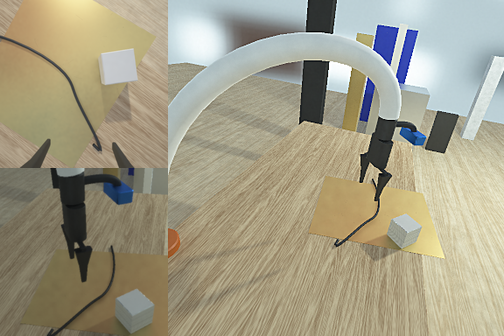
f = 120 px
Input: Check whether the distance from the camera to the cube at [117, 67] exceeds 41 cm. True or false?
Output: False
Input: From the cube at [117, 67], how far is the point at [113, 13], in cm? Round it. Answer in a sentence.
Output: Between the cube at [117, 67] and the point at [113, 13], the distance is 14 cm.
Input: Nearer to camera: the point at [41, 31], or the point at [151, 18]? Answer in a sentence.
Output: Of the point at [41, 31] and the point at [151, 18], the lower depth value goes to the point at [41, 31].
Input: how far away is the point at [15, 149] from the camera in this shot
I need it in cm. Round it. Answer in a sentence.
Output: The depth at the point at [15, 149] is 29 cm.
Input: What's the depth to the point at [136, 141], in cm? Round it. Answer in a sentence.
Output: From the viewpoint of this photo, the point at [136, 141] is 28 cm away.
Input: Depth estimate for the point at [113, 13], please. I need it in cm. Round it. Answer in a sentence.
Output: From the viewpoint of this photo, the point at [113, 13] is 26 cm away.
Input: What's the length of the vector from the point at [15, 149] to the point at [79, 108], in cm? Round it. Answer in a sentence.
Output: The real-world distance between the point at [15, 149] and the point at [79, 108] is approximately 19 cm.
